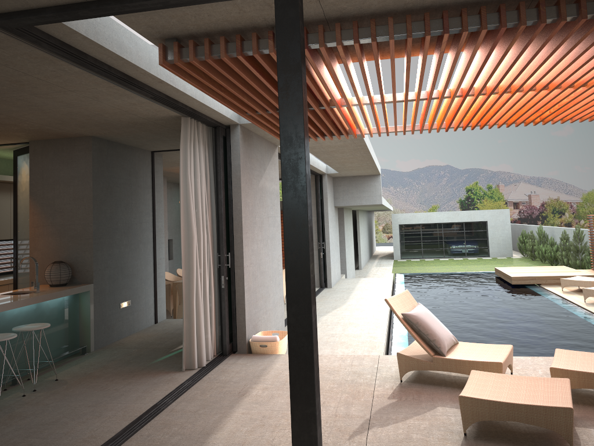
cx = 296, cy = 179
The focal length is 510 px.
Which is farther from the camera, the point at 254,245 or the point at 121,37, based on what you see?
the point at 254,245

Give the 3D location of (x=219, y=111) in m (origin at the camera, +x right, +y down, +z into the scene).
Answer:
(-0.91, -0.81, 6.03)

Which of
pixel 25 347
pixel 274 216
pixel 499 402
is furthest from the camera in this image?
pixel 274 216

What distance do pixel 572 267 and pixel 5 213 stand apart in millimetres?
19468

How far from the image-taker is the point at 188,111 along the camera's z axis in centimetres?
569

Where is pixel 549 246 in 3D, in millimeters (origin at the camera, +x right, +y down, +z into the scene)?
(11546, 3047, 23482)

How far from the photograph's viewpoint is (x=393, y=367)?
224 inches

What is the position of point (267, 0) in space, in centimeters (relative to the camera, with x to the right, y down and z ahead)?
(-18, -106, 301)

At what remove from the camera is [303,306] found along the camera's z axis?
2.42 m

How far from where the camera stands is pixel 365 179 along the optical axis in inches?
631

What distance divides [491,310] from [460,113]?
581 centimetres

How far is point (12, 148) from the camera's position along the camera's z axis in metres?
8.04

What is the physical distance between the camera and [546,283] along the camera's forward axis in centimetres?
1338

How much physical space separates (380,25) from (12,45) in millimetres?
2539

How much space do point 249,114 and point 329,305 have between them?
7.32m

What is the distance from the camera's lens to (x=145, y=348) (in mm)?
7000

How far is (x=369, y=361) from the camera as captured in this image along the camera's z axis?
19.6 feet

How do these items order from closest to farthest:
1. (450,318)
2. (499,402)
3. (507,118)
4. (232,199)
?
(499,402) < (507,118) < (232,199) < (450,318)

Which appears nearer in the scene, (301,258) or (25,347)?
(301,258)

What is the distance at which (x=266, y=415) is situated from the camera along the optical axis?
14.6 feet

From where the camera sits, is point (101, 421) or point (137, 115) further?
point (137, 115)

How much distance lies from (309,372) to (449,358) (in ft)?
10.0

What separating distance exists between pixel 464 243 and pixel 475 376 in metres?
27.5
